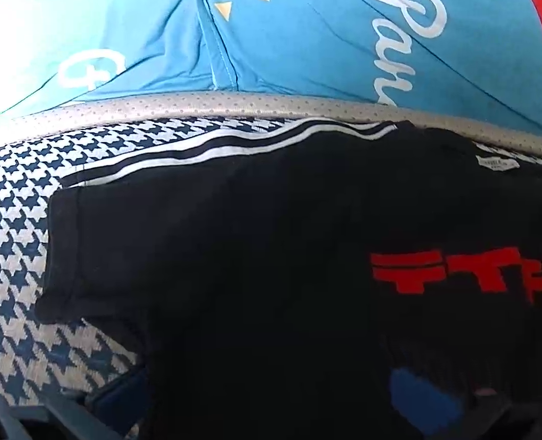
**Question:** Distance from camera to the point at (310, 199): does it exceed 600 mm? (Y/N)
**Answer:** N

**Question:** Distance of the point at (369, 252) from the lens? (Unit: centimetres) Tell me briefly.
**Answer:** The point at (369, 252) is at a depth of 19.9 cm.

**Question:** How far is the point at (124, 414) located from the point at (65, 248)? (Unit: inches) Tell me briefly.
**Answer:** Taking depth into account, the point at (124, 414) and the point at (65, 248) are 5.1 in apart.

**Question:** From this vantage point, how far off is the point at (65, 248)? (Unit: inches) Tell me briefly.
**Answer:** The point at (65, 248) appears at a camera distance of 7.7 in.

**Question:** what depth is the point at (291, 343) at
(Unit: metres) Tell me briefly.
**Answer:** The point at (291, 343) sits 0.164 m from the camera.

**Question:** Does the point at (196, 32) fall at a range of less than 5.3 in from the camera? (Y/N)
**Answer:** N

